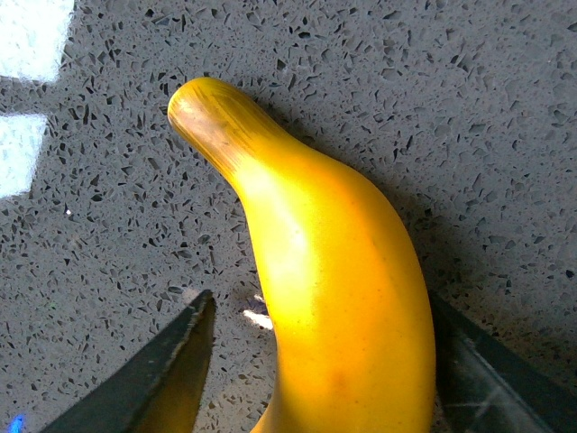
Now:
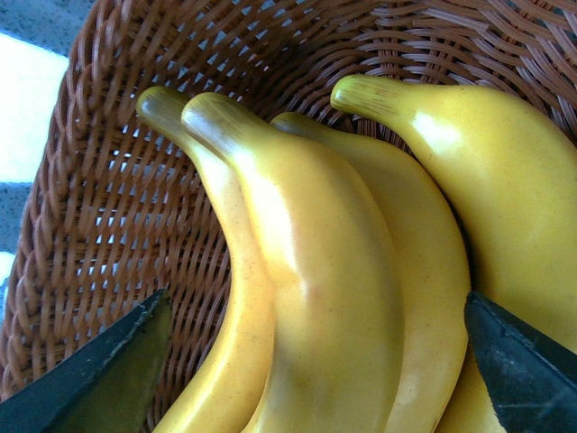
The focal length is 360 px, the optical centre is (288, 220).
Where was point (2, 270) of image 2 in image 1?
out of view
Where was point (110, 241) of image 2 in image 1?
out of view
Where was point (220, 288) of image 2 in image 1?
out of view
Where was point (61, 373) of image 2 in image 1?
on the gripper
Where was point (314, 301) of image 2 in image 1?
moved
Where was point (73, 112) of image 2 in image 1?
out of view
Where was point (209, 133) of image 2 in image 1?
moved
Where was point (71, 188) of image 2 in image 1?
out of view
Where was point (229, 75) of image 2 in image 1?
out of view
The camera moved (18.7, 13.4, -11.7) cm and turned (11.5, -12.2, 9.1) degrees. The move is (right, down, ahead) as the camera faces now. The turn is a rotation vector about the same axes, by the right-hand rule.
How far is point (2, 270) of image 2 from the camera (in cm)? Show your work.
Match in image 1: out of view, so can't triangulate
Depth ≈ 22.4 cm
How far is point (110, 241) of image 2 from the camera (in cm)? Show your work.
Match in image 1: out of view, so can't triangulate
Depth ≈ 15.9 cm
